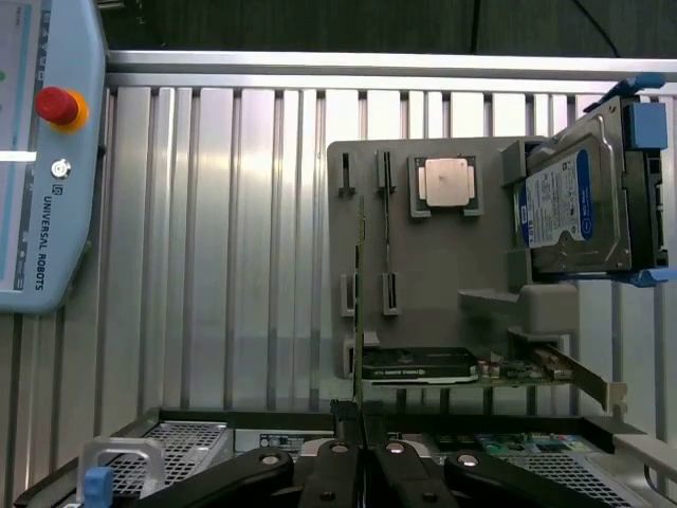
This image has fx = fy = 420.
Input: Could you estimate how far the slatted table at pixel (232, 232) is from the camera? A rough figure will do.
Output: 39cm
Input: What's the distance from my viewpoint to the hard drive at pixel (577, 202)? A rough figure will do.
Output: 28cm
Input: What depth does the camera see the teach pendant at pixel (41, 159) at? A rough figure will do.
Output: 35cm
